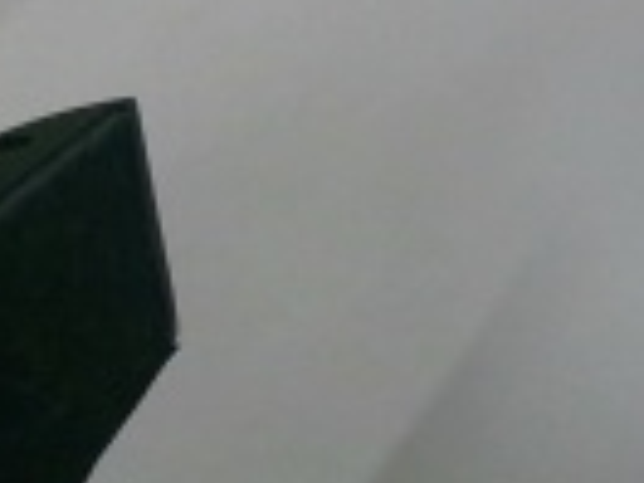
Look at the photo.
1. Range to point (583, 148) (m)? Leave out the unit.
0.152
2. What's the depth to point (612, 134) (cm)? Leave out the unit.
15.2
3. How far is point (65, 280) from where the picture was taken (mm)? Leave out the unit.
83
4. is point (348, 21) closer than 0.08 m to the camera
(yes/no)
No.
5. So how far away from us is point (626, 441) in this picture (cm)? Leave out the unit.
13.0
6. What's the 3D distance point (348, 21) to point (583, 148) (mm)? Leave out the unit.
46
